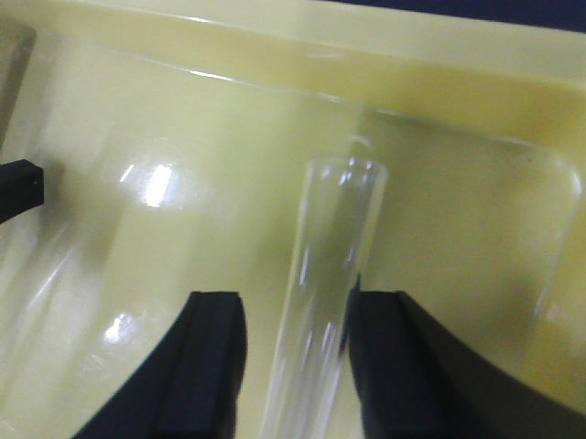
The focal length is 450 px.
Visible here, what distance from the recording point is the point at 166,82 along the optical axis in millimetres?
211

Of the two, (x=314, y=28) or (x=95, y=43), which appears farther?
(x=95, y=43)

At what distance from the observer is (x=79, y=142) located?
23.3cm

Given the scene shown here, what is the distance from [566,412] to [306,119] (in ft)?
0.44

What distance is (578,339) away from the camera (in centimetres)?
11.6

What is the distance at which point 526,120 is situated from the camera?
0.13 m

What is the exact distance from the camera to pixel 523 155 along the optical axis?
0.470 feet

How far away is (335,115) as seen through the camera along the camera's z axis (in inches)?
6.76

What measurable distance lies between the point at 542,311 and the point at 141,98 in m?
0.19

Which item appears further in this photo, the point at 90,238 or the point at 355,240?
the point at 90,238

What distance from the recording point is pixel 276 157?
184 mm

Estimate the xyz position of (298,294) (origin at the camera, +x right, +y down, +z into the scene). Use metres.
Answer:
(0.002, 0.033, 0.168)

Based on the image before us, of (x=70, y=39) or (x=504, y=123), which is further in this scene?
(x=70, y=39)

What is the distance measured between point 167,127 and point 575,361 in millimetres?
178

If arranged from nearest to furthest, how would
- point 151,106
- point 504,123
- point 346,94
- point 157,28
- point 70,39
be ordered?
1. point 504,123
2. point 346,94
3. point 157,28
4. point 151,106
5. point 70,39

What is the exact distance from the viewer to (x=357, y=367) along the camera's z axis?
0.10 metres

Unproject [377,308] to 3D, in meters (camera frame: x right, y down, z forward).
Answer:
(0.019, 0.023, 0.101)

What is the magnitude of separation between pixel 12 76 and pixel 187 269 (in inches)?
6.30

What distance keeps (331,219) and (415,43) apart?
2.58 inches

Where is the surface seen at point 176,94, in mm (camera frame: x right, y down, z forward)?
(-53, -51, 208)

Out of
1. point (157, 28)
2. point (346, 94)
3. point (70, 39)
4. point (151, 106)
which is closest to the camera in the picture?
point (346, 94)

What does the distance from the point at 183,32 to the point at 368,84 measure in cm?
7.9

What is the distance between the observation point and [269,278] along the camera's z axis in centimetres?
18.0
